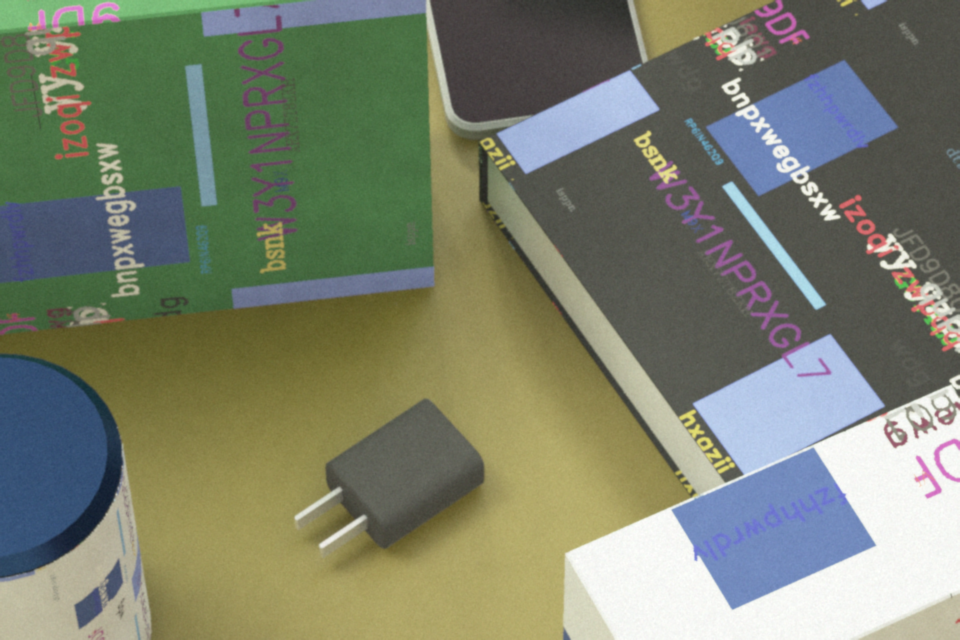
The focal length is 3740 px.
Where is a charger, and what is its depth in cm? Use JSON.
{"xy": [398, 477], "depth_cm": 115.7}
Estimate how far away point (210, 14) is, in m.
1.083
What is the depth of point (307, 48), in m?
1.102
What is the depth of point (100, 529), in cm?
104.9
